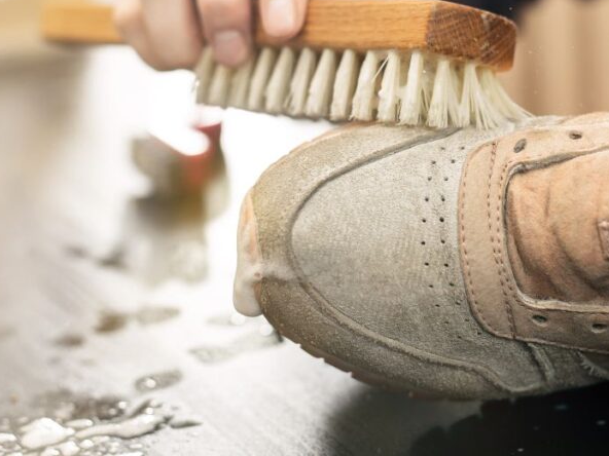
What's the distance from my viewpoint to the wooden brush handle seen at column 336, row 28?
A. 0.610 metres B. 0.129 metres C. 0.280 metres D. 0.059 metres
Answer: A.
The white bristles seen at column 359, row 87 — depth?
A. 0.346 metres B. 0.590 metres
Answer: B.
The white bristles seen at column 359, row 87 is how far from the wooden brush handle seen at column 336, row 28?
A. 0.033 metres B. 0.064 metres
Answer: A.
At what distance from the camera does pixel column 449, row 37 appear?
A. 0.573 metres B. 0.078 metres C. 0.294 metres D. 0.151 metres
Answer: A.
I want to know how far pixel column 554, row 218 is from the camera.
A. 0.528 metres B. 0.995 metres
Answer: A.
Distance between pixel column 353, row 318 and pixel column 449, row 37 please
A. 0.112 metres B. 0.074 metres
Answer: A.
